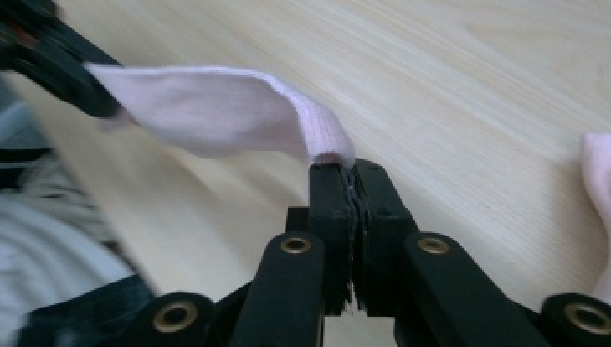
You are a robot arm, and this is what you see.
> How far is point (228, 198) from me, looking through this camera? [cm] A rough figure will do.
21 cm
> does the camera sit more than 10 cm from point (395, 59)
Yes
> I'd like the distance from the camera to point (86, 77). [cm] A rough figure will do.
15 cm
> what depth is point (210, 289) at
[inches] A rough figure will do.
8 in
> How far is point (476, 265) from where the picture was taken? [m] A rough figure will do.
0.07 m
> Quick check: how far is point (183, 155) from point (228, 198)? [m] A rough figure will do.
0.05 m
